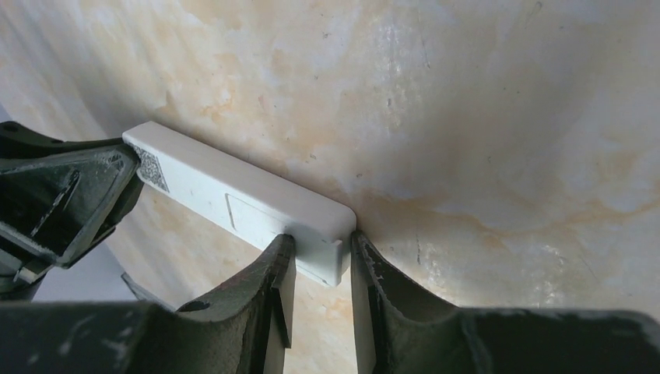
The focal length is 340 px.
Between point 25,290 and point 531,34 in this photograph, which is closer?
point 531,34

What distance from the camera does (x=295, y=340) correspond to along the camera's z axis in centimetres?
26.6

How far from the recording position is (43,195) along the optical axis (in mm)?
195

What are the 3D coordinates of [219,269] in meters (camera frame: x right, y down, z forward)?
(-0.093, 0.067, 0.281)

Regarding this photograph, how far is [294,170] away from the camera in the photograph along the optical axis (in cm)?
14.4

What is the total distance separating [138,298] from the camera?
667 mm

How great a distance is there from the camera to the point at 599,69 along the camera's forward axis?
0.07m

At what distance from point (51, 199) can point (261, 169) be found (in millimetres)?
139

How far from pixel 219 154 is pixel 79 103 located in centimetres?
17.6

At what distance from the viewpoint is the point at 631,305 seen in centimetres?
8.9

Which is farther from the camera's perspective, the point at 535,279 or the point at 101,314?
the point at 535,279

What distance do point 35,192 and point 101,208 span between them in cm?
3.7

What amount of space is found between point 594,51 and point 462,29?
0.03 m

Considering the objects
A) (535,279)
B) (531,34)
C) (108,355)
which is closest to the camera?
(108,355)

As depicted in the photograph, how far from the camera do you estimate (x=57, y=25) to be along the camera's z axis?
205 mm

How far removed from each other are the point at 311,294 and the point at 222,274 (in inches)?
4.48

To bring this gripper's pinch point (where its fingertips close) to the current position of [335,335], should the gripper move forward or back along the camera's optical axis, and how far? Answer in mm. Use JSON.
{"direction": "forward", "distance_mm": 66}

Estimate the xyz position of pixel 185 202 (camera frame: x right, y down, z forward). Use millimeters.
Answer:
(-80, 8, 184)

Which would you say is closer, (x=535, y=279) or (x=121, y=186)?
(x=535, y=279)

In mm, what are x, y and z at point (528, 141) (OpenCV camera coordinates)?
(49, -12, 82)

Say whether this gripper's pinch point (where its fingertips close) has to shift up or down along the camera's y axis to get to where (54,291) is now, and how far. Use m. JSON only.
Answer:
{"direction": "down", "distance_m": 0.158}

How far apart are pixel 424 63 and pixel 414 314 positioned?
61 mm

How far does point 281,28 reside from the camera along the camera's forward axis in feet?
0.35

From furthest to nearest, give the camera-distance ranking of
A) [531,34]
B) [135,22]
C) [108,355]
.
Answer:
[135,22]
[531,34]
[108,355]

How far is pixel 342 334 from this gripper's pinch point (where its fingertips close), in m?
0.09

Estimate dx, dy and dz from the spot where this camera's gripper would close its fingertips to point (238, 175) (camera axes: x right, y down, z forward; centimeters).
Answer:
(-3.8, -2.7, 0.5)

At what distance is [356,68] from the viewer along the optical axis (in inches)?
3.90
